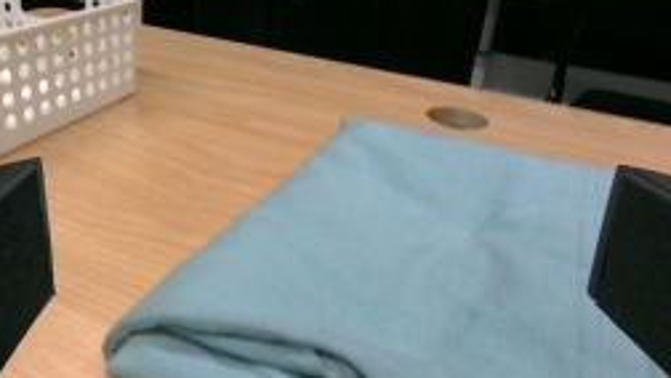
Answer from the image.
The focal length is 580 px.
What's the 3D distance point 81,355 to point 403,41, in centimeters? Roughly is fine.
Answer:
approx. 218 cm
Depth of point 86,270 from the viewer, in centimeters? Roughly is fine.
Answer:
approx. 27 cm
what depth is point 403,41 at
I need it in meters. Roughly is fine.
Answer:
approx. 2.27 m
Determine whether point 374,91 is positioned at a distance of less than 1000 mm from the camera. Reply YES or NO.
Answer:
YES
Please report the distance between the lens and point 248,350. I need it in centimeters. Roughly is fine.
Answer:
approx. 19 cm
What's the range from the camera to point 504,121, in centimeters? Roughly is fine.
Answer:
approx. 50 cm
